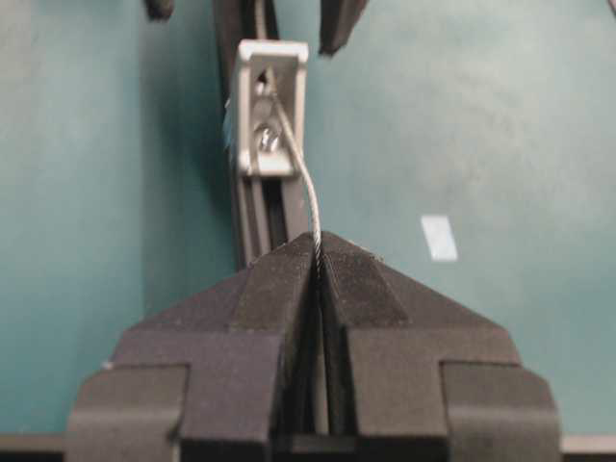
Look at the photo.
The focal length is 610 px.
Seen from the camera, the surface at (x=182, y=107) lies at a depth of 23.1 centimeters.
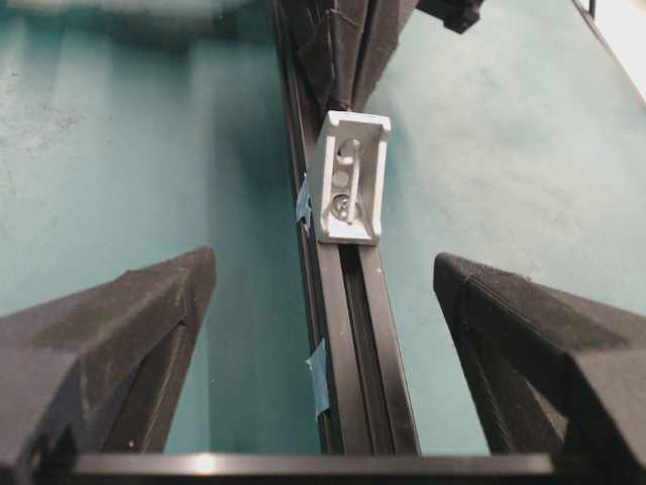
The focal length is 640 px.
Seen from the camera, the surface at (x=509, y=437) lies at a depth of 12.5 centimeters.
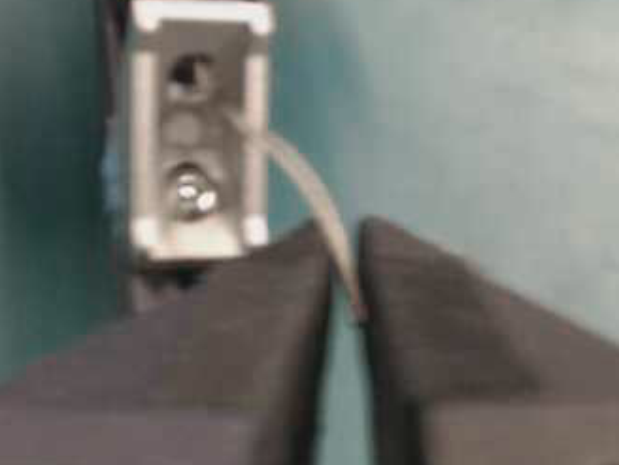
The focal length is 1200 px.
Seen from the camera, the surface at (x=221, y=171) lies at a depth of 17.9 centimeters.
